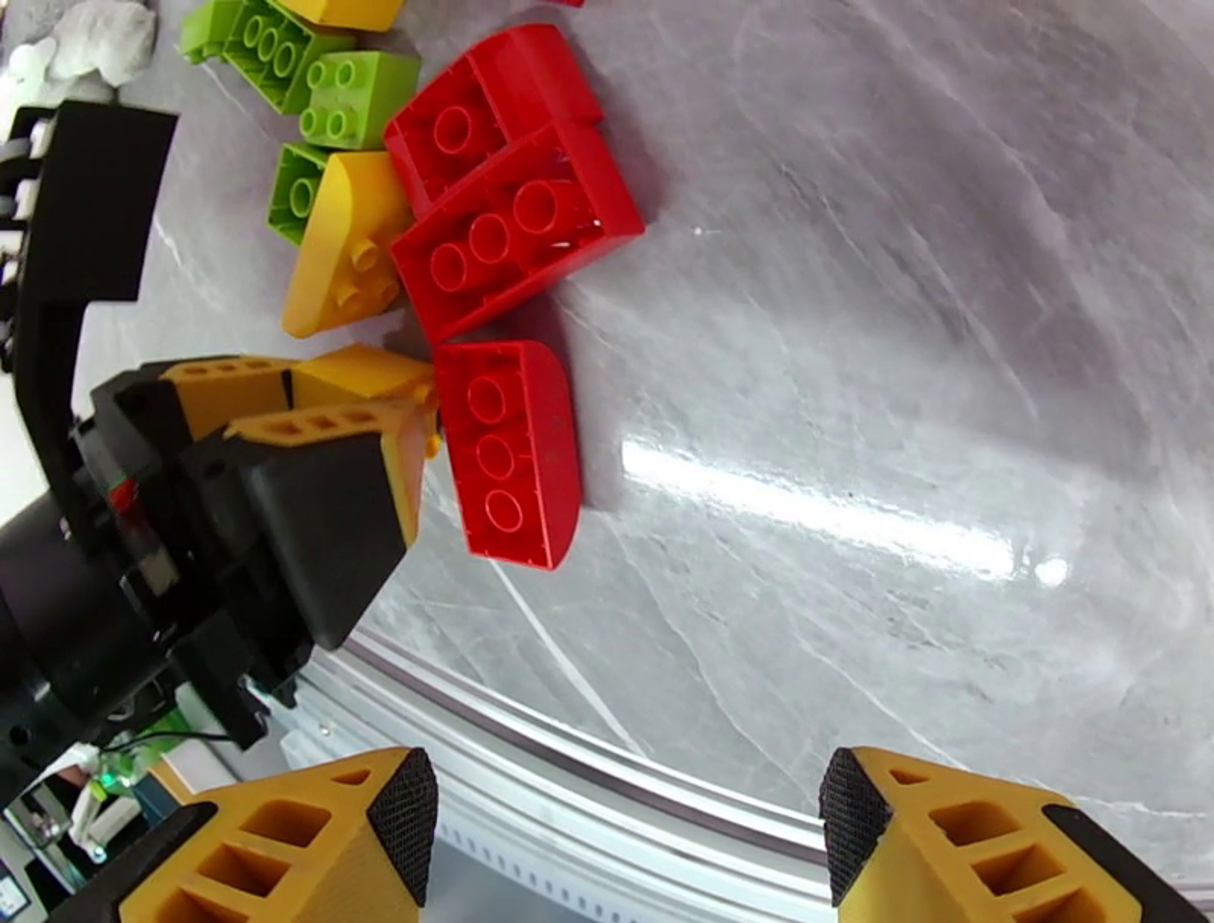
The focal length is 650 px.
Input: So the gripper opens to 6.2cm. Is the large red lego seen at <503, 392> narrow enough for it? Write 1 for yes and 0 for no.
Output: 1
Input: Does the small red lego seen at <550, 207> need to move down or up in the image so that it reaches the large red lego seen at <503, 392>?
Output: down
